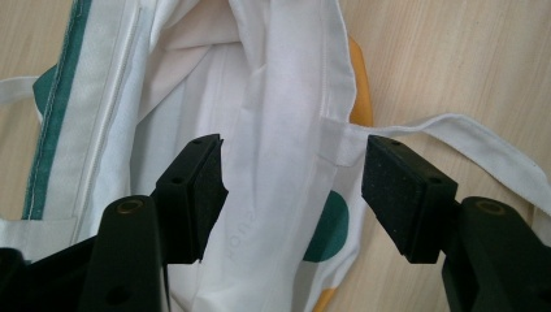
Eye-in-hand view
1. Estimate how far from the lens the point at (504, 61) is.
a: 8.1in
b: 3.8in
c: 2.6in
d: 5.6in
a
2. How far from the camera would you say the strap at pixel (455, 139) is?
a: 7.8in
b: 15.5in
a
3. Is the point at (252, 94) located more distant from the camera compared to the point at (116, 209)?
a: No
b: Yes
b
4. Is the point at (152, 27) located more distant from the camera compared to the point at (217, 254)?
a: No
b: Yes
a
